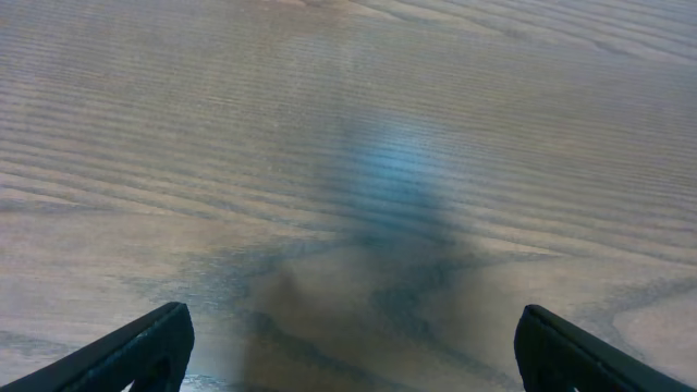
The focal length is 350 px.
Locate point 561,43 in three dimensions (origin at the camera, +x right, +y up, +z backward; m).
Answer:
(0.170, 0.124, -0.282)

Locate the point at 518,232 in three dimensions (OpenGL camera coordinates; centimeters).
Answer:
(9.7, -2.1, -20.3)

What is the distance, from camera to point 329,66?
0.792 feet

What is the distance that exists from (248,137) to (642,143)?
26.7cm

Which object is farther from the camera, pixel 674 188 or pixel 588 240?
pixel 674 188

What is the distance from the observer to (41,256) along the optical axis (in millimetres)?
168

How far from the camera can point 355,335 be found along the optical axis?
169mm

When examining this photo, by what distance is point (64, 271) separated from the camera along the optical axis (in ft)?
0.545

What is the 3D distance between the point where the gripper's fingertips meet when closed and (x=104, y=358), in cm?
5.4

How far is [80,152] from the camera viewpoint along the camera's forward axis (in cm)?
19.3

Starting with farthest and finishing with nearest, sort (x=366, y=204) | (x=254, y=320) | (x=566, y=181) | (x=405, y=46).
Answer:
(x=405, y=46)
(x=566, y=181)
(x=366, y=204)
(x=254, y=320)

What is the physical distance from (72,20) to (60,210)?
0.142 m

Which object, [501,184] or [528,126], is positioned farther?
[528,126]

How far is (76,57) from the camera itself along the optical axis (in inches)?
8.70

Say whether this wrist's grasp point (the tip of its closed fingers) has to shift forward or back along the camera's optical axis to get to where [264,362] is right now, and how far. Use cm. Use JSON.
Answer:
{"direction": "forward", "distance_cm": 6.4}

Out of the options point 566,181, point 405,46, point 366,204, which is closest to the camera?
point 366,204

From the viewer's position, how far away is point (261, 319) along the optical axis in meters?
0.167

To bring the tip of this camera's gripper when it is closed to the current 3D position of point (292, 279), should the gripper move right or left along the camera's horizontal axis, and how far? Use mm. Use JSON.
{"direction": "left", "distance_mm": 28}

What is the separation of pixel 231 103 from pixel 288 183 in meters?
0.066

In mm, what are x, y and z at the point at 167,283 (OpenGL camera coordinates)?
(-89, -42, -169)

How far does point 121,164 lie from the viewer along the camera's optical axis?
193 mm

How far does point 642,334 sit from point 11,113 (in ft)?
1.205

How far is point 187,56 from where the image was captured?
0.761 feet

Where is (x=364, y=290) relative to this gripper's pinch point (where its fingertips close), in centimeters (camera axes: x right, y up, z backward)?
(0.8, -1.4, -8.4)

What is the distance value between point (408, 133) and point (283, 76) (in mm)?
91

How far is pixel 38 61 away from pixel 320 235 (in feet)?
0.680

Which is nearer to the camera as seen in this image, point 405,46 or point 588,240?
point 588,240
